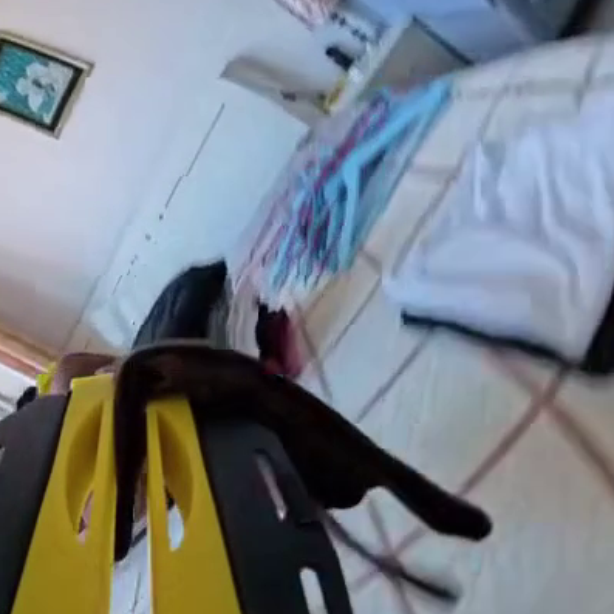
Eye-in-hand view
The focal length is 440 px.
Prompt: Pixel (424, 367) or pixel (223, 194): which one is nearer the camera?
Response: Pretty sure it's pixel (424, 367).

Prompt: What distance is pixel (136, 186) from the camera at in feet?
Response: Close to 8.9 feet.

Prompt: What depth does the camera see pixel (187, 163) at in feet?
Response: Somewhere near 9.0 feet.

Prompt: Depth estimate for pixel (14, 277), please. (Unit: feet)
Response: Depth: 8.6 feet.

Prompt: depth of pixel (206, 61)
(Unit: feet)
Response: It's about 8.5 feet away.

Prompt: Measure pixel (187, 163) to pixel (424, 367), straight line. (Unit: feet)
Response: About 8.3 feet apart.

